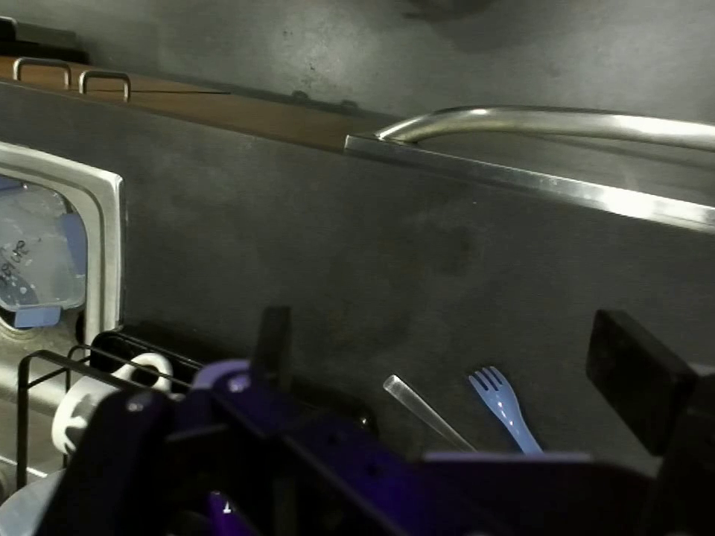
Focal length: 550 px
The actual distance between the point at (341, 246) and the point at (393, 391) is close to 14 centimeters.
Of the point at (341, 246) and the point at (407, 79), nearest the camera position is the point at (341, 246).
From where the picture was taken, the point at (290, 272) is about 49 centimeters away.
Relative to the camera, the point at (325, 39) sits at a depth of 126 centimeters.
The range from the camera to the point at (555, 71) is 116 centimeters.
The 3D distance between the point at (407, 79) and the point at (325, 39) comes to 21 centimeters.
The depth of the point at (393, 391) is 49 centimeters.
